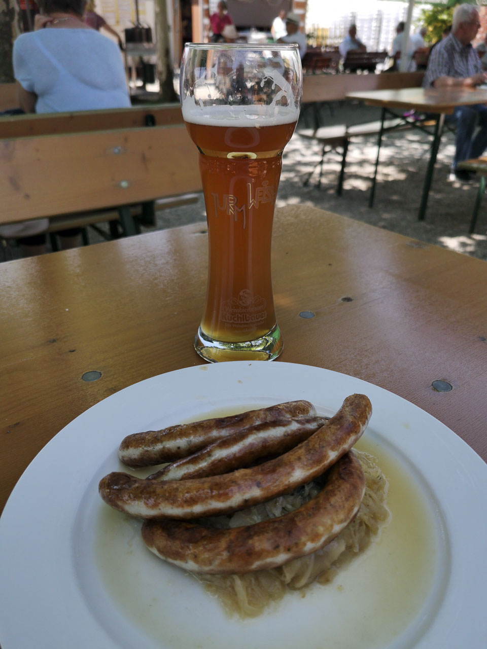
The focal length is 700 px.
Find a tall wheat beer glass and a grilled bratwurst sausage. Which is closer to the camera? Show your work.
Tall wheat beer glass: pixel (239, 185), depth ≈ 46.3 cm
Grilled bratwurst sausage: pixel (243, 478), depth ≈ 39.1 cm
Compare the depths: 39.1 < 46.3
Closer: grilled bratwurst sausage
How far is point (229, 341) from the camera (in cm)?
48.2
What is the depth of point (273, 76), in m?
0.453
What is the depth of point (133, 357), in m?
0.484
